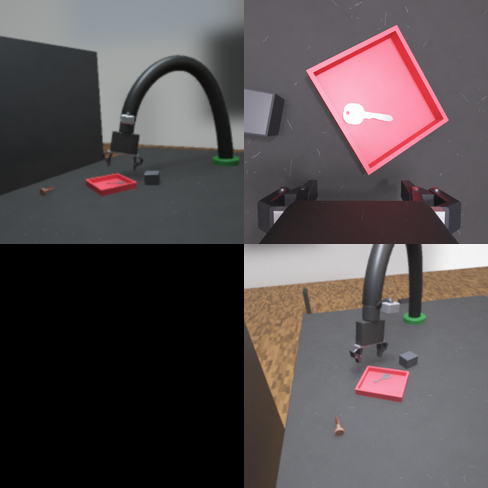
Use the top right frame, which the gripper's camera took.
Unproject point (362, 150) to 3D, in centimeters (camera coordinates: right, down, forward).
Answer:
(-0.4, 3.0, 17.3)

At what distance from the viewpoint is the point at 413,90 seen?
0.19 meters

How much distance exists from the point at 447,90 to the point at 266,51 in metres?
0.21

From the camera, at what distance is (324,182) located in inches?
6.53

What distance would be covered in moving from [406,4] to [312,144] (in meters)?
0.20

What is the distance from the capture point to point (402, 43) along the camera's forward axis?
174 millimetres

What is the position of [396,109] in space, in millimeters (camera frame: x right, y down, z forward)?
(34, -14, 184)

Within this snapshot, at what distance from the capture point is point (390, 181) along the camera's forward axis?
18.2cm

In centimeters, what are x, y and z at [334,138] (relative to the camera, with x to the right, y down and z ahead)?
(-3.4, 1.8, 17.0)

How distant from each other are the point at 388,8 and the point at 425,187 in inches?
8.38

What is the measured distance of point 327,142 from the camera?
0.17 m

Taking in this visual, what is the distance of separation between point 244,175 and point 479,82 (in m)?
0.29

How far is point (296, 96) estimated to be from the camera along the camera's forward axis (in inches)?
6.40

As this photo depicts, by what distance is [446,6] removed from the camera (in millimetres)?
208

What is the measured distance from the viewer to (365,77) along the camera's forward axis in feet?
0.58

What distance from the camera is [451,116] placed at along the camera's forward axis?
0.20 metres

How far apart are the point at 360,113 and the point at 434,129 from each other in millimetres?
81
